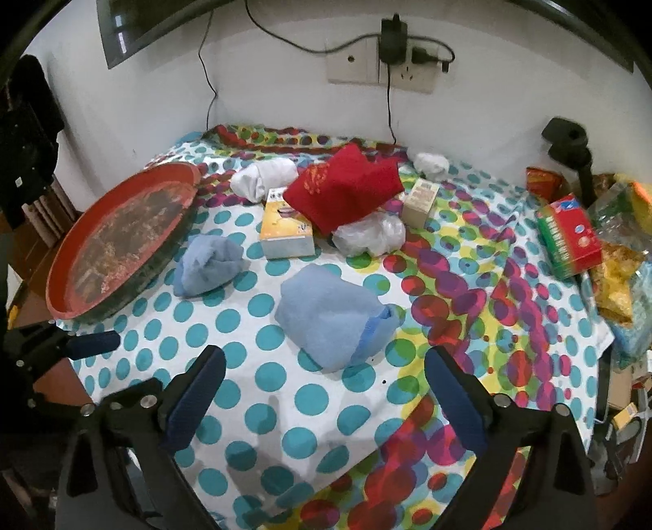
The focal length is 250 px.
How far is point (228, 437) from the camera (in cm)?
15.1
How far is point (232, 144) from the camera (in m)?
0.446
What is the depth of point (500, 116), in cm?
25.6
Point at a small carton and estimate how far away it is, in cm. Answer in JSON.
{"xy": [286, 232], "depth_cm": 23.1}
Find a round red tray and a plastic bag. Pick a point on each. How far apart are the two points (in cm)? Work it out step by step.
Round red tray: at (125, 238), depth ≈ 30.1 cm
Plastic bag: at (379, 232), depth ≈ 22.3 cm
Gap in the image plane ≈ 36.6 cm
Depth gap = 30.1 − 22.3 = 7.8 cm
Straight-line distance = √(gap in the image plane² + depth gap²) = √(36.6² + 7.8²) = 37.4 cm
